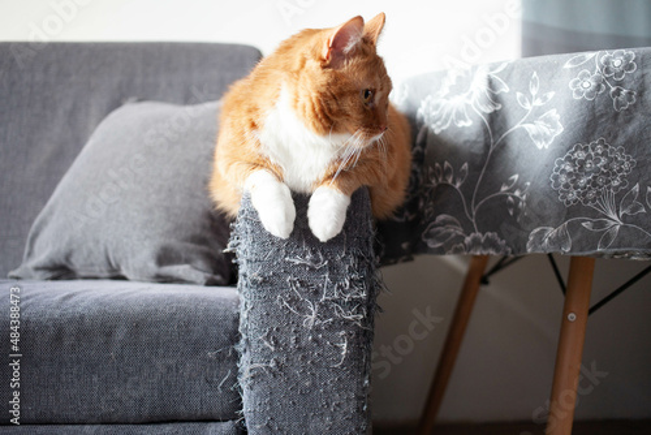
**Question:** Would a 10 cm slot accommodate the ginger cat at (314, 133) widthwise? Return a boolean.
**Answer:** False

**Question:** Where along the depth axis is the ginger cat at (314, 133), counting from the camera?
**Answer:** About 71.0 cm.

